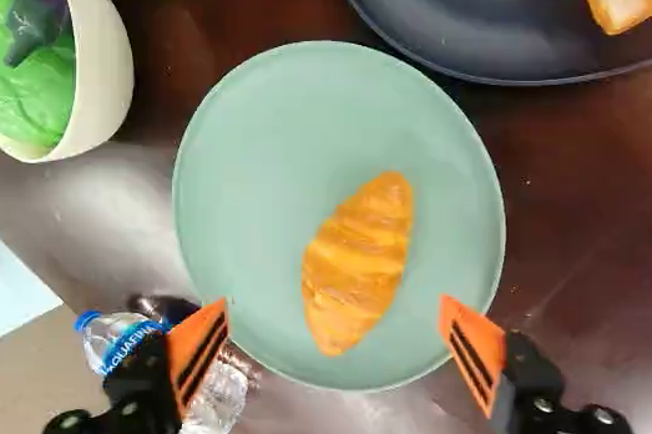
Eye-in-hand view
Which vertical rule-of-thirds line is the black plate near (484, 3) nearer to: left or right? Right
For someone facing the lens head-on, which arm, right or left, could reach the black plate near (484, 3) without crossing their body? Left
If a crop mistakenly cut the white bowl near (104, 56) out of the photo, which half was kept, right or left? Right
